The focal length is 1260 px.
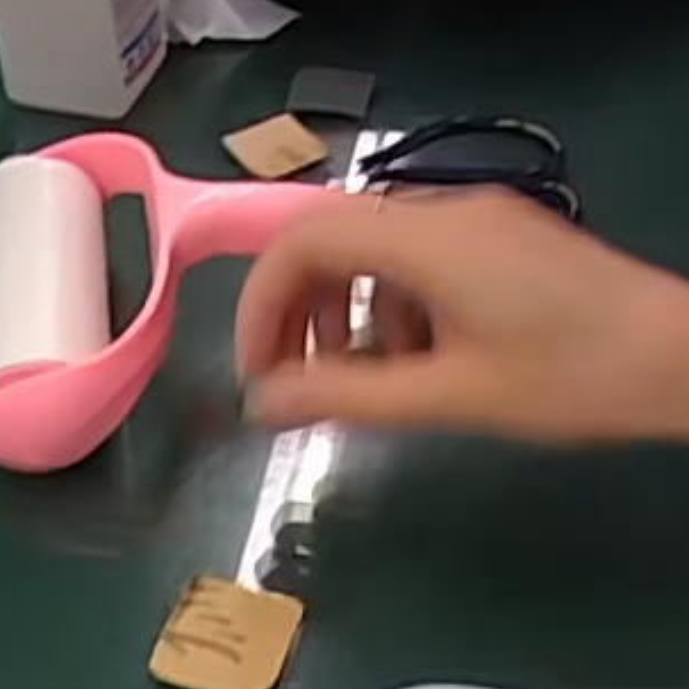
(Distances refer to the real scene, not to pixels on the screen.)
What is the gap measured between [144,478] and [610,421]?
164mm

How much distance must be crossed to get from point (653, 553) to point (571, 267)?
0.117m

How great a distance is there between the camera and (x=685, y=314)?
310 mm

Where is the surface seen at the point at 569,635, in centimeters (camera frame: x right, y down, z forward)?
(6.7, 8.6, 38.4)

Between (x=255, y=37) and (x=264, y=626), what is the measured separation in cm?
30.0

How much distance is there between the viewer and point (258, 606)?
343 millimetres

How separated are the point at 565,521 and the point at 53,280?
0.172 meters

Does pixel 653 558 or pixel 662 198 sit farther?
pixel 662 198

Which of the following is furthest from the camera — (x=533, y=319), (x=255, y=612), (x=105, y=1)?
(x=105, y=1)

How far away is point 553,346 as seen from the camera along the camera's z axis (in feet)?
1.001

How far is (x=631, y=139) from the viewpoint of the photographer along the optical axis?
62.9 cm

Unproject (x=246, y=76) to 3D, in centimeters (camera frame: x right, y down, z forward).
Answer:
(-4.4, -12.1, 56.3)

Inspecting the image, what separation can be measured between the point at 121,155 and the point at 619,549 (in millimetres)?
204

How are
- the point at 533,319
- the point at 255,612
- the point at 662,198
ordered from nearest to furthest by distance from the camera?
the point at 533,319, the point at 255,612, the point at 662,198

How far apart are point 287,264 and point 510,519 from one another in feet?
0.373

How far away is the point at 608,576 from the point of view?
38.7 cm

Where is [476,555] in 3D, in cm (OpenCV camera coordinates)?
(4.0, 6.3, 38.5)

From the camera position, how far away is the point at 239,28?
1.792 feet

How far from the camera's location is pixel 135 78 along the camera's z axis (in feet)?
1.664

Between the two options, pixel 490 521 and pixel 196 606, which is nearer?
pixel 196 606

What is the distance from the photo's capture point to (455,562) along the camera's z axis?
1.263 ft

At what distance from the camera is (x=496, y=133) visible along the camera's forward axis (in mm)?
488

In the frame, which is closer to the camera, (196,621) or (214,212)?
(196,621)
